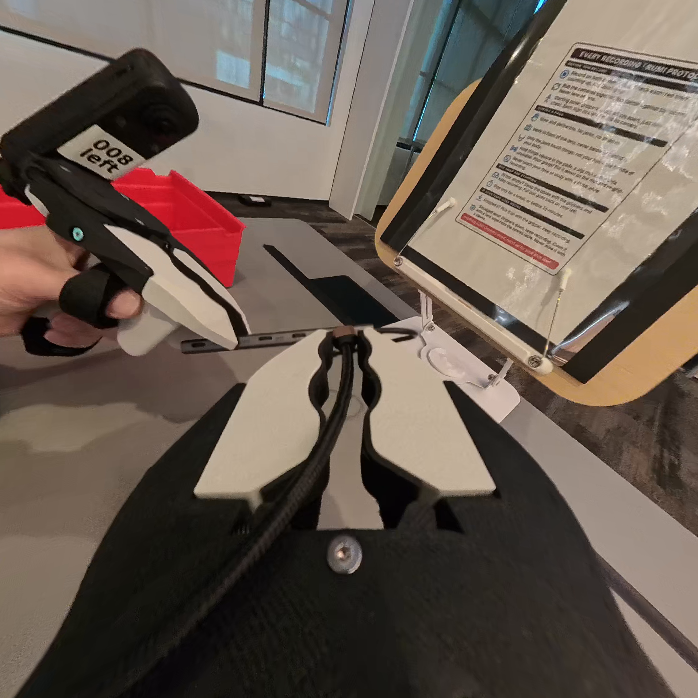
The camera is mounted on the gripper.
[request] Tell me if the white stand at (468, 378) is beyond 30 inches from the camera. True or false?
[reply] False.
[request] Can you measure the spot at (691, 606) to the white stand at (468, 378) (inches)? Roughly is fine.
[reply] Roughly 12 inches.
[request] Which of the spot at (327, 147) and the spot at (204, 278) is the camera farther from?
[reply] The spot at (327, 147).
[request] Depth to the spot at (254, 215), please. (Unit: inches) Roughly is fine.
[reply] Roughly 104 inches.
[request] From this vantage point, how far off is the spot at (691, 606) (inches)? Roughly is fine.
[reply] Roughly 12 inches.
[request] the spot at (181, 492) further from lens than the spot at (83, 648)
True or false?
[reply] True.
[request] How far does the spot at (234, 440) lie from the point of view of this shot (inches)? Roughly is fine.
[reply] Roughly 3 inches.
[request] For the log: distance between the spot at (181, 492) and the spot at (254, 215) (inches)? Roughly is fine.
[reply] Roughly 117 inches.
